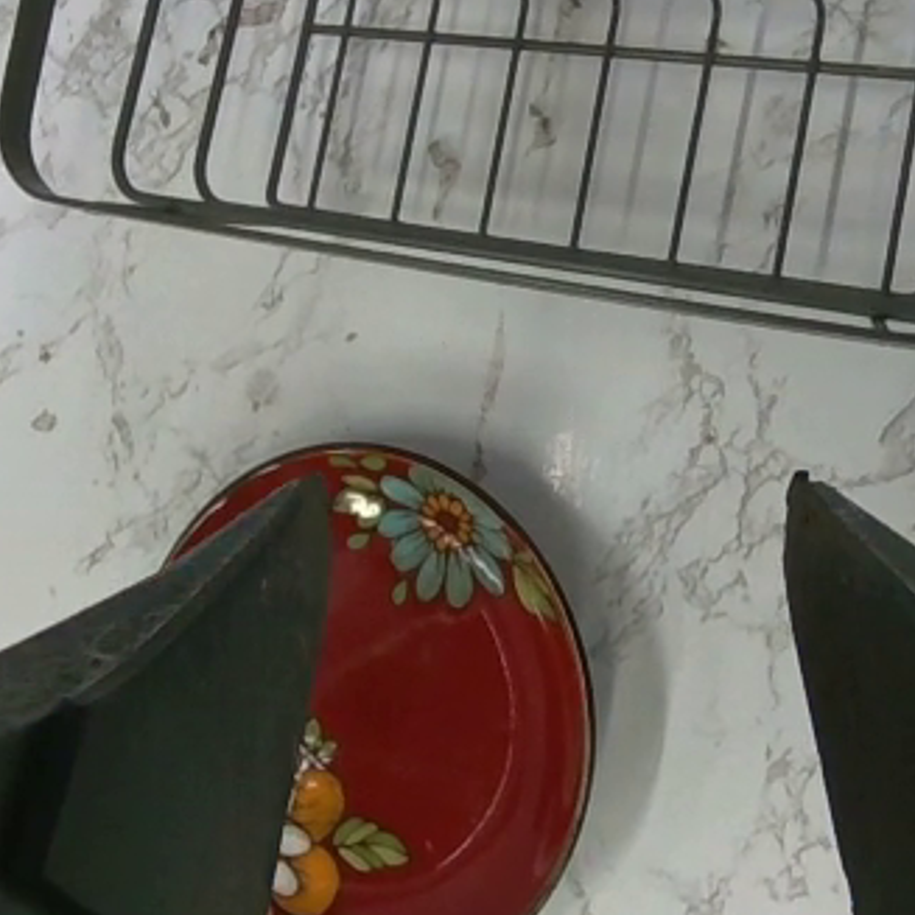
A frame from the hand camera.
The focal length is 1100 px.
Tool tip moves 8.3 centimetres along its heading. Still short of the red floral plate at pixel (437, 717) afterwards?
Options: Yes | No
No
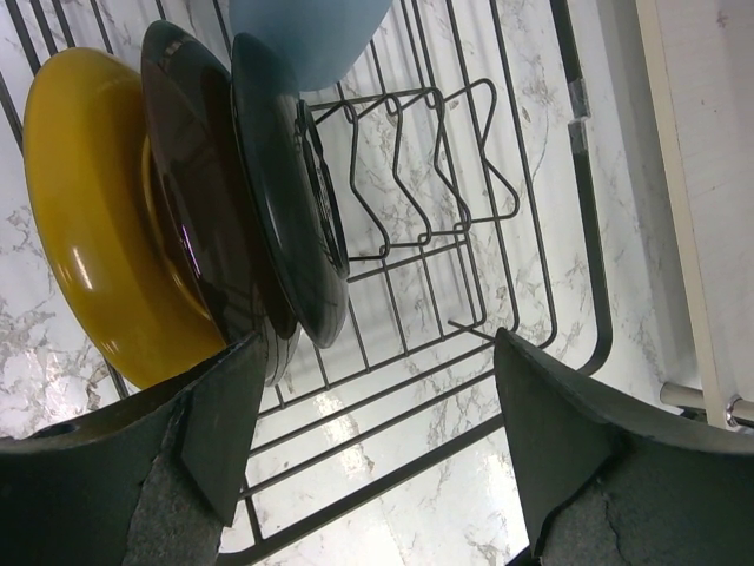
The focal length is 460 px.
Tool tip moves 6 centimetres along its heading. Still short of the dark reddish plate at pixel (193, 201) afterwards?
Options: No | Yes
No
